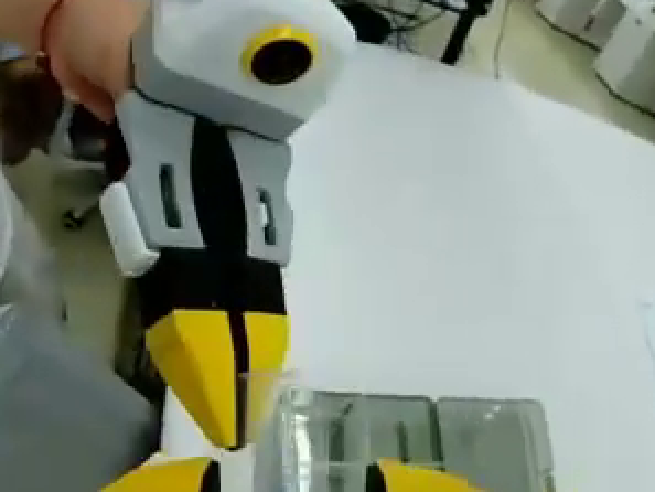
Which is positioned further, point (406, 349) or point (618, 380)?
point (618, 380)

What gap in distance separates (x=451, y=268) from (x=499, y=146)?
0.931 feet

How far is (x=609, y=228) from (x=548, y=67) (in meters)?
3.041

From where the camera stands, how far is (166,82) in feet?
0.507

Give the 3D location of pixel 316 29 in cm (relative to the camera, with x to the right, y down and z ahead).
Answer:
(-0.3, -7.6, 15.2)

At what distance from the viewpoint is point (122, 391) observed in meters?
0.276

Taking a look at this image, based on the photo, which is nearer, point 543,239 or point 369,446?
point 369,446

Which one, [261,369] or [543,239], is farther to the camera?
[543,239]

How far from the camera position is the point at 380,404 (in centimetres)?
32.5

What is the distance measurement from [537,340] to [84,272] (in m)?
1.125

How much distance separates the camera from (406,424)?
1.121ft

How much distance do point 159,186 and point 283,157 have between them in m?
0.066

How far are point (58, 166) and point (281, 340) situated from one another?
148.1 centimetres

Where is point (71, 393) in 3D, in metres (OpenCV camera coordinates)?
(-0.145, 0.085, 0.229)

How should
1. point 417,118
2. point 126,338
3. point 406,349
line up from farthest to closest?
1. point 126,338
2. point 417,118
3. point 406,349

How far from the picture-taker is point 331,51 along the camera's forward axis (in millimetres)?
162

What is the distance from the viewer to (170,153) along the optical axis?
0.161m

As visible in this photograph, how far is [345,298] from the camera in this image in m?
0.421

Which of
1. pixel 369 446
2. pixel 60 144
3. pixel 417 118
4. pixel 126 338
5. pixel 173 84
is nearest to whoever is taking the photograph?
pixel 173 84

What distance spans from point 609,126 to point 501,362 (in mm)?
749

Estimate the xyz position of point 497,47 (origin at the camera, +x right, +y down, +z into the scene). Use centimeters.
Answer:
(116.4, -133.7, 281.7)

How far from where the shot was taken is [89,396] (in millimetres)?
244

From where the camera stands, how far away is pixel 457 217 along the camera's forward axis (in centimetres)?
53.2
